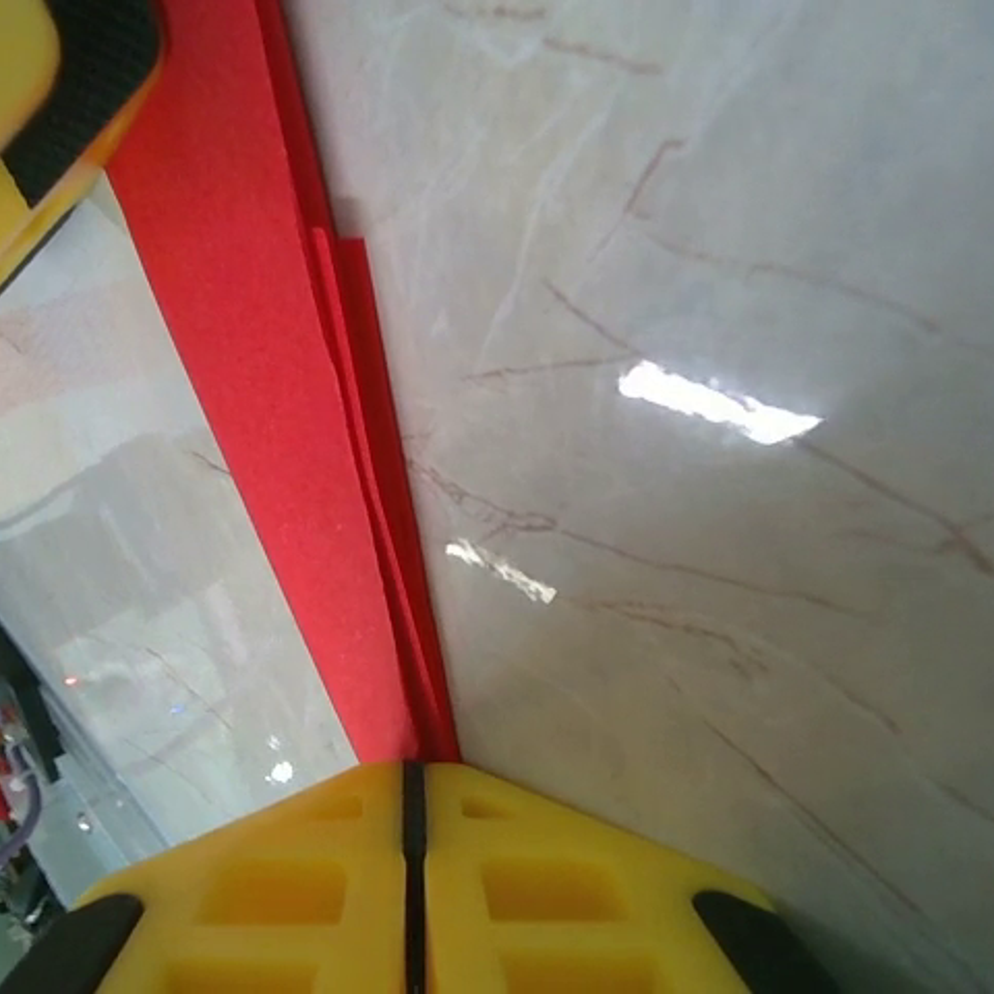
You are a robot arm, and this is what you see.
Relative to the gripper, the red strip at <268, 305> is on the left.
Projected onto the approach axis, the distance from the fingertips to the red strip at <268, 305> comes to 1 centimetre.
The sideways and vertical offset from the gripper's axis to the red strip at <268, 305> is 1.4 cm left and 5.5 cm up.
